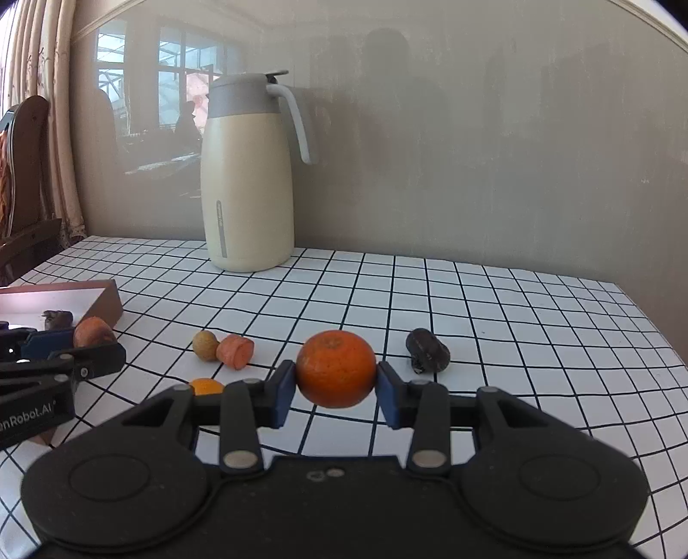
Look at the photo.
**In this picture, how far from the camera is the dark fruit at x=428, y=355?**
24.5 centimeters

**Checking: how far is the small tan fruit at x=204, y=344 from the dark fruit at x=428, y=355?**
19.0 centimeters

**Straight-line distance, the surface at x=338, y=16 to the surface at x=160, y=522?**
55.9 centimeters

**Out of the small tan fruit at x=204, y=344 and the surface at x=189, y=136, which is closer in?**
the small tan fruit at x=204, y=344

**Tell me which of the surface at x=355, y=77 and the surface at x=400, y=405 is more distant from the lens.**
the surface at x=355, y=77

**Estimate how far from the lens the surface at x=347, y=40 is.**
37.3 centimeters

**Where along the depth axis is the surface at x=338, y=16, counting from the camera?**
35.4 centimeters

